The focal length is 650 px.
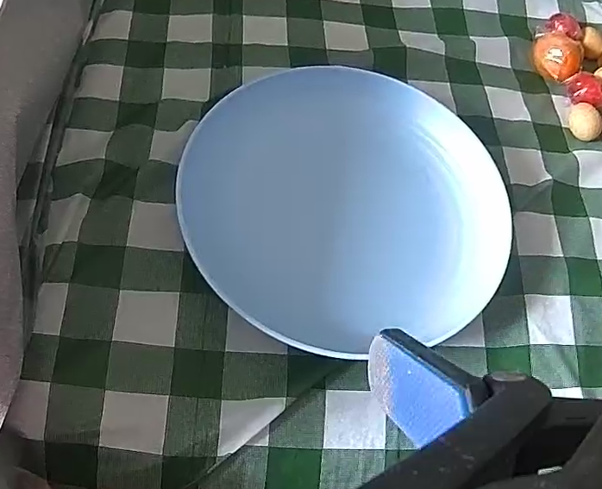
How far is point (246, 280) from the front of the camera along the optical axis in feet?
1.123

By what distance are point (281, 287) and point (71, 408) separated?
0.420 ft

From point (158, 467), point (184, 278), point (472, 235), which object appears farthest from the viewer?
point (472, 235)

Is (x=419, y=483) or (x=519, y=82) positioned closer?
(x=419, y=483)

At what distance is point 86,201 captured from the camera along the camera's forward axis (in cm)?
35.6

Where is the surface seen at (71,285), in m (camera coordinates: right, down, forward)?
(-0.123, 0.023, 0.331)

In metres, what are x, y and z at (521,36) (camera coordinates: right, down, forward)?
(0.187, -0.162, 0.486)

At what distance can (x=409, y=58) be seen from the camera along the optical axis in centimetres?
45.4

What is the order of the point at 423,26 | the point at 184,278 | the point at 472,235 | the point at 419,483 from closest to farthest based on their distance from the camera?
1. the point at 419,483
2. the point at 184,278
3. the point at 472,235
4. the point at 423,26

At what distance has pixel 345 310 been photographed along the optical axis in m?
0.347

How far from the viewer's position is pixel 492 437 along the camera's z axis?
86 mm

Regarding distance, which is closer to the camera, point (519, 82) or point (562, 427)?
point (562, 427)

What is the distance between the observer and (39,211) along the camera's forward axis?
0.345 m

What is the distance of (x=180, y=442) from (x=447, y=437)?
0.245 metres

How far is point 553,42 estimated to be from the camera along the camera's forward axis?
0.450 meters

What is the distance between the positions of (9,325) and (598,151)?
0.406 meters

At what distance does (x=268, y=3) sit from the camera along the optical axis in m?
0.465

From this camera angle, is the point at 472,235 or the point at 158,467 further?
the point at 472,235

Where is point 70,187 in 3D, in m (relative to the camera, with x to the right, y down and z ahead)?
(-0.135, -0.033, 0.358)

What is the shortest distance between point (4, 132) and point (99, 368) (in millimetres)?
129

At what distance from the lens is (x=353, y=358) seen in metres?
0.315

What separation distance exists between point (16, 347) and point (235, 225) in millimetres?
138

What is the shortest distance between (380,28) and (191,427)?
0.325 m
